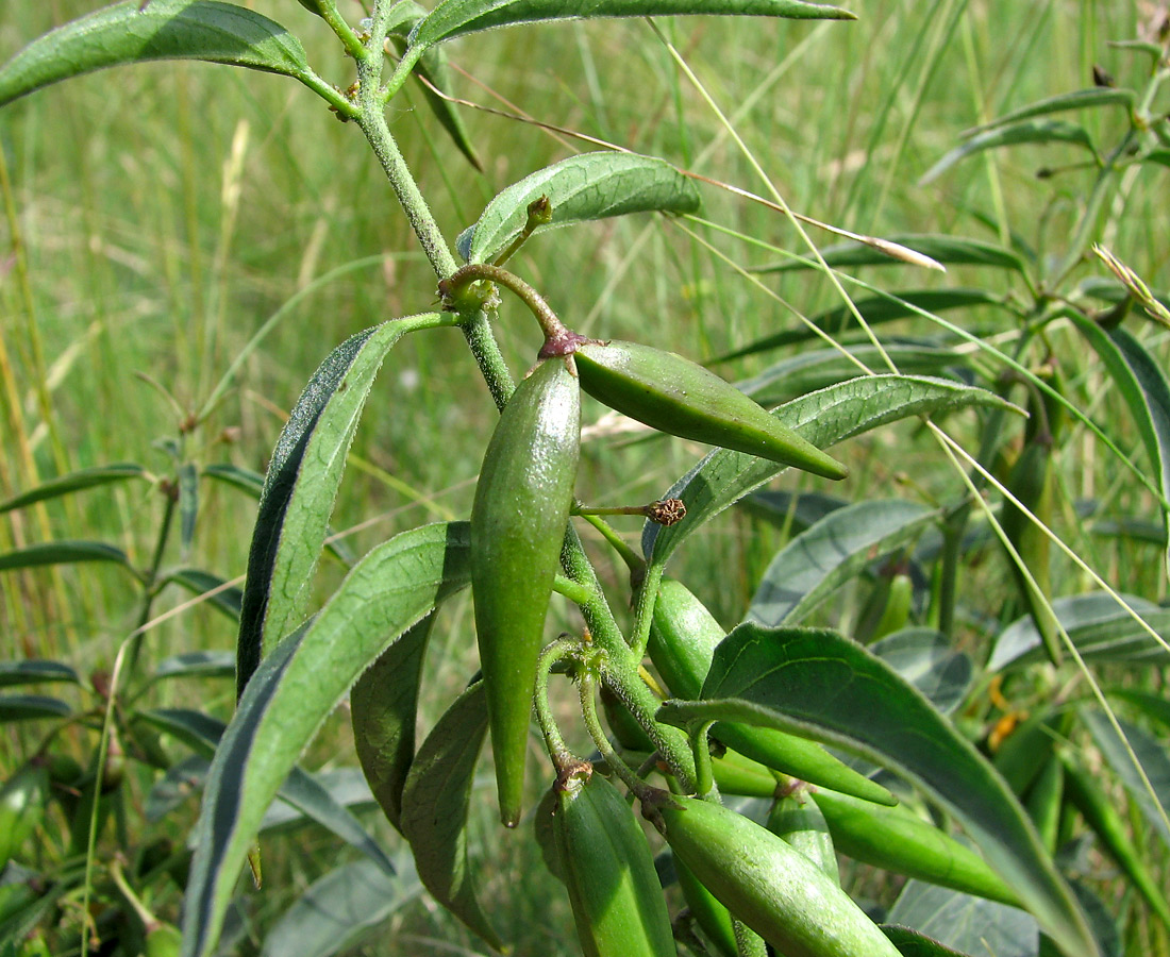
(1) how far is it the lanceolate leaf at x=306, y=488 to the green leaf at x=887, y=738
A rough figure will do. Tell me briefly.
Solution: Best guess: 3 in.
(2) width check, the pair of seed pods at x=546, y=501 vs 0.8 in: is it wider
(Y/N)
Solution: Y
